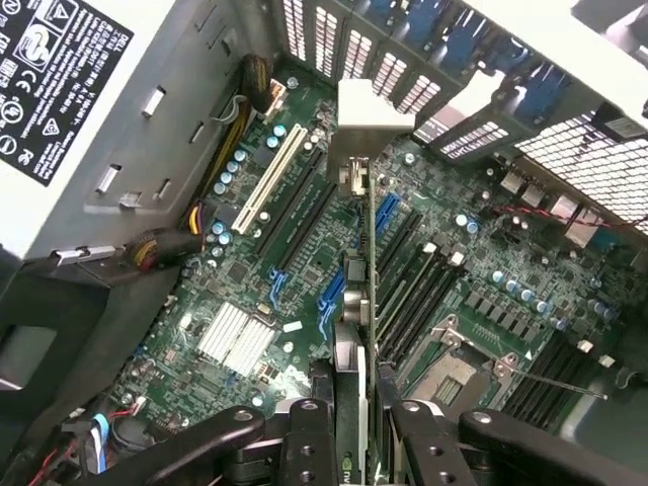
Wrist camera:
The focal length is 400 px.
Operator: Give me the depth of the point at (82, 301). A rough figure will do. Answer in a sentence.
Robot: The estimated depth of the point at (82, 301) from the camera is 172 mm.
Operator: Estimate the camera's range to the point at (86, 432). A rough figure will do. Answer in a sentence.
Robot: Measured from the camera, the point at (86, 432) is 202 mm away.
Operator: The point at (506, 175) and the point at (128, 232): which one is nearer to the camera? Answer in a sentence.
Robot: From the camera's viewpoint, the closer of the point at (506, 175) and the point at (128, 232) is the point at (128, 232).
